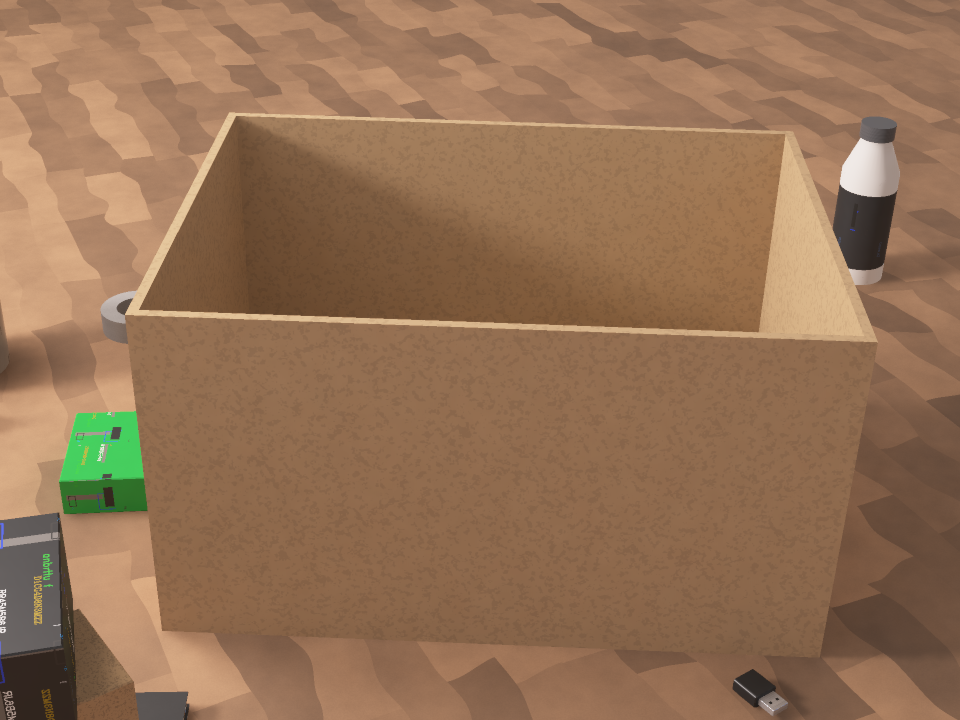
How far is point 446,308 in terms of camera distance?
3.603ft

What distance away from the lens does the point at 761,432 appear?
0.80 m

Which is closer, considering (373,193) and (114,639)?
(114,639)

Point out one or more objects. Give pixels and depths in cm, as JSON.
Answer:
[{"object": "plug", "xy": [759, 692], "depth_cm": 83.6}]

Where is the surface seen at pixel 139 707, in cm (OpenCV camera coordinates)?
(-19.1, 19.5, 81.4)

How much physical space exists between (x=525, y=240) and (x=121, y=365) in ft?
1.13

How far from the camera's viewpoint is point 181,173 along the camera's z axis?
148.4 cm

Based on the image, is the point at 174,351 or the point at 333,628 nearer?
the point at 174,351

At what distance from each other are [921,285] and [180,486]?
753 millimetres

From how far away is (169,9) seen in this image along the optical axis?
77.15 inches

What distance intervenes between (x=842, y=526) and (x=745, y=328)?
296 mm

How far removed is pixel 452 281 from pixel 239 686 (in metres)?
0.37

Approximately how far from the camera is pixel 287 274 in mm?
1088

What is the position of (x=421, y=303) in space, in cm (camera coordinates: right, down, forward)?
(-4.4, -4.3, 109.7)

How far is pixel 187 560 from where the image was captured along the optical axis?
33.70 inches

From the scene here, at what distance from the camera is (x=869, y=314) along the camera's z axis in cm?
125.4

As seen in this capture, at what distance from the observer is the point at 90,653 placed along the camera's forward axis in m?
0.71

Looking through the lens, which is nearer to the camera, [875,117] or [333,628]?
[333,628]
